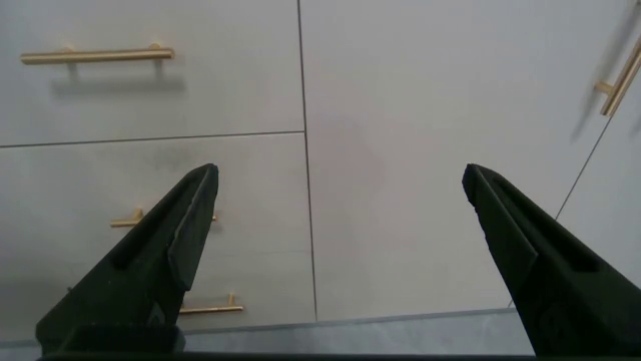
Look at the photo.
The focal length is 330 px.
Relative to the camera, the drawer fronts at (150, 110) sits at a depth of 362 mm.
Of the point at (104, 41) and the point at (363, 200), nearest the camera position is the point at (104, 41).
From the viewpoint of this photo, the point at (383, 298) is 624 mm away.
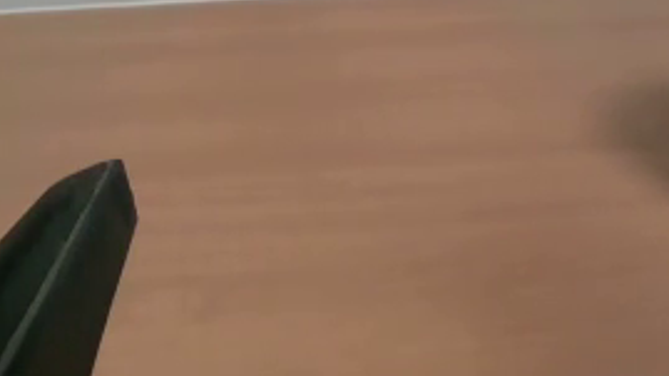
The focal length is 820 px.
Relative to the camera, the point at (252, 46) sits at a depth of 783 mm.
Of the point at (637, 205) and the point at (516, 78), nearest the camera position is the point at (637, 205).
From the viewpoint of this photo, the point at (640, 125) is 631 mm away.
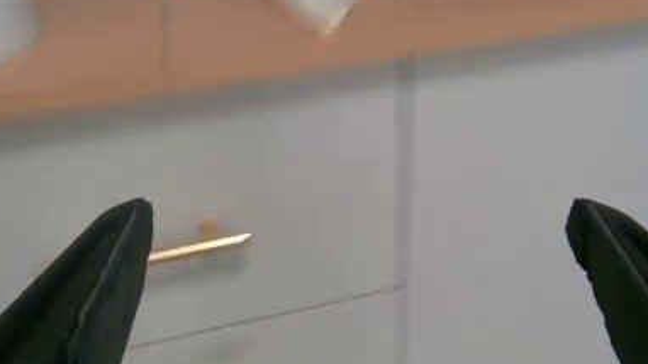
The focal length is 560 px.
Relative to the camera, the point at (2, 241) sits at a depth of 347 mm.
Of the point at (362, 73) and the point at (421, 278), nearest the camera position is the point at (362, 73).
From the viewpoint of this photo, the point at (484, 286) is 484 mm away.
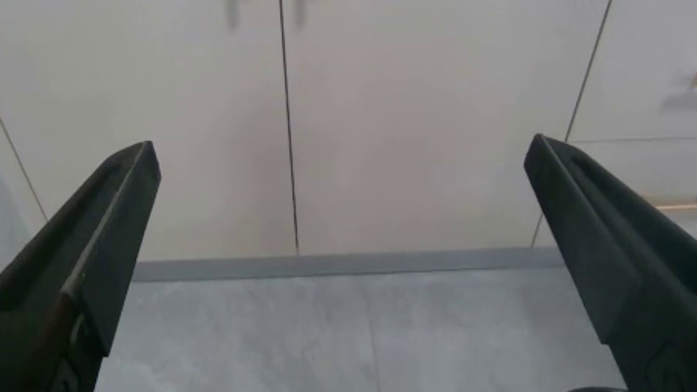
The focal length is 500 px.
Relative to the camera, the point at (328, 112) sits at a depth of 667 mm.
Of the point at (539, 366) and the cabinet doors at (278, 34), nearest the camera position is the cabinet doors at (278, 34).
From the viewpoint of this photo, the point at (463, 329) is 892 mm away.
